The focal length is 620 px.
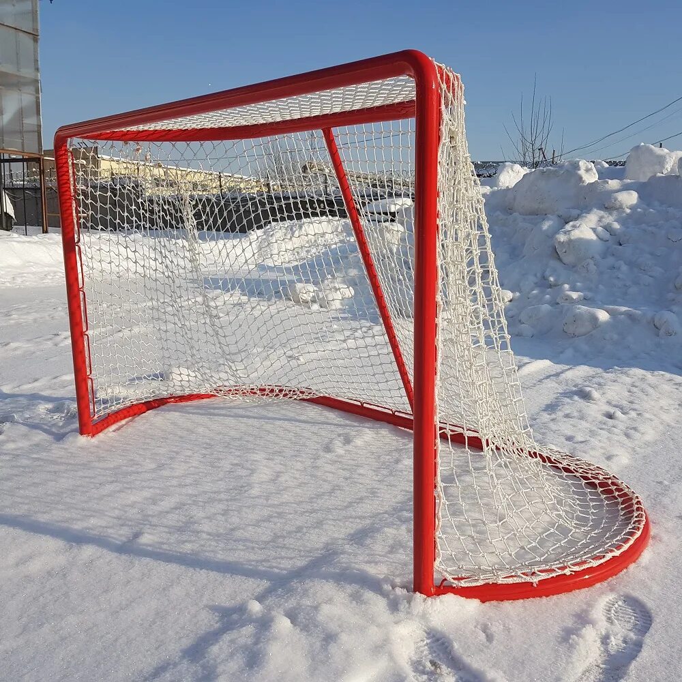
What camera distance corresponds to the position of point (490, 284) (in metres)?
2.02

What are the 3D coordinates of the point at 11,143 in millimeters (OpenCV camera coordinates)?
(-6655, -3985, 12594)

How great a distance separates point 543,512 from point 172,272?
224 centimetres

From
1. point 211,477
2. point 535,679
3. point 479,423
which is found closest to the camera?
point 535,679

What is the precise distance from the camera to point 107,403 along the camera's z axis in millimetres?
3512

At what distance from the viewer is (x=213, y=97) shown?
6.91ft

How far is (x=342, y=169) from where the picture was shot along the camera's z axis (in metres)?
3.00

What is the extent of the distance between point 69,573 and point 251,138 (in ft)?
6.57

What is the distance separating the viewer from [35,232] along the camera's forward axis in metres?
16.9

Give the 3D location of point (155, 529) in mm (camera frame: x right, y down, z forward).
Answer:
(-624, 633, 2094)

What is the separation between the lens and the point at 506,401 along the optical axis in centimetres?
236

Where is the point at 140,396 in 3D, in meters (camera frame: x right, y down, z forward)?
(-1.08, 0.30, 3.34)

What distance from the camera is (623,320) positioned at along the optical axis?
16.9 ft

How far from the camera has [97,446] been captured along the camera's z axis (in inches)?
113

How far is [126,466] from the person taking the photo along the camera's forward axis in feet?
8.61

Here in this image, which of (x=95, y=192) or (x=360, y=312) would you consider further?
(x=360, y=312)

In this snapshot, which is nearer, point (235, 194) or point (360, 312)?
point (235, 194)

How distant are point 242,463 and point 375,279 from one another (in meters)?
1.12

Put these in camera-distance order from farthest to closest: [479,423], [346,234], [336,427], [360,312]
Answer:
[360,312], [346,234], [336,427], [479,423]

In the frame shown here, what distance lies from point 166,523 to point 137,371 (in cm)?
238

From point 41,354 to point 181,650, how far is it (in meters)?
3.80

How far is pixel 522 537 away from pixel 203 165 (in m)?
2.36

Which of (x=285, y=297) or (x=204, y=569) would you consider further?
(x=285, y=297)
